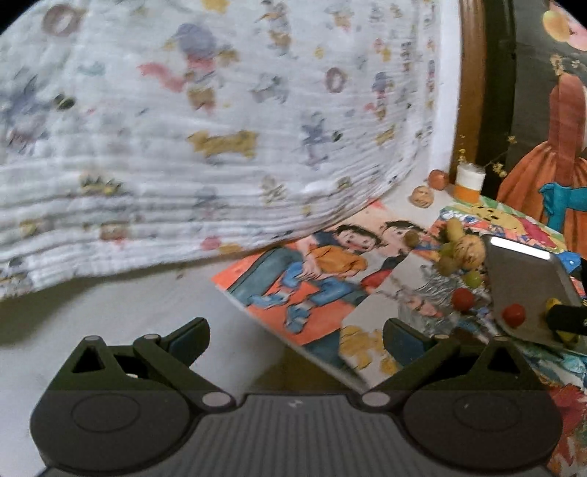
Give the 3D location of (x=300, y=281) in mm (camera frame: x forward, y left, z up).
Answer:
(320, -6, -35)

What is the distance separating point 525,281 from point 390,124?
36.2 centimetres

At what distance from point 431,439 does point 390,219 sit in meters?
0.499

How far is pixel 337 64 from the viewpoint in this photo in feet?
0.912

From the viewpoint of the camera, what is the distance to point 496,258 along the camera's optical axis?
396 millimetres

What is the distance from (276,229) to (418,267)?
0.668 ft

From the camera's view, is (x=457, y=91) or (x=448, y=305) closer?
(x=448, y=305)

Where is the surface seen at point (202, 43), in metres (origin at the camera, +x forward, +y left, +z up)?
(0.173, 0.081, 0.181)

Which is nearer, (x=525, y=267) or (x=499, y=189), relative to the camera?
(x=525, y=267)

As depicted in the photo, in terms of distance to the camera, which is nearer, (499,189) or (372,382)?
(372,382)

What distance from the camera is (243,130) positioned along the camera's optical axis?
0.243 m

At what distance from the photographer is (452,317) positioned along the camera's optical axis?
0.272m

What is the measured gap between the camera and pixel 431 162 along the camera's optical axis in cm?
75.4

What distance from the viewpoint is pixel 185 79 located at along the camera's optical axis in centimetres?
18.1

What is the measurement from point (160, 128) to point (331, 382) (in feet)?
0.861

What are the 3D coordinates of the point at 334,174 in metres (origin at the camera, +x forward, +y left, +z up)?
(0.363, -0.054, 0.108)

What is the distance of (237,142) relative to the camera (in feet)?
0.799

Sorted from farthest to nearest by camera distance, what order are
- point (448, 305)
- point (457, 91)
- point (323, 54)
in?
point (457, 91), point (448, 305), point (323, 54)

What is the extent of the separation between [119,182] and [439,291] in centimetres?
37.0

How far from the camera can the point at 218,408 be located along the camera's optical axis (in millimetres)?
52

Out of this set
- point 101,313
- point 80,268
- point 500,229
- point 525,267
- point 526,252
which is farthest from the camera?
point 500,229

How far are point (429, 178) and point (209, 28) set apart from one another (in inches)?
28.72

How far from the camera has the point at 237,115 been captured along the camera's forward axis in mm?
230
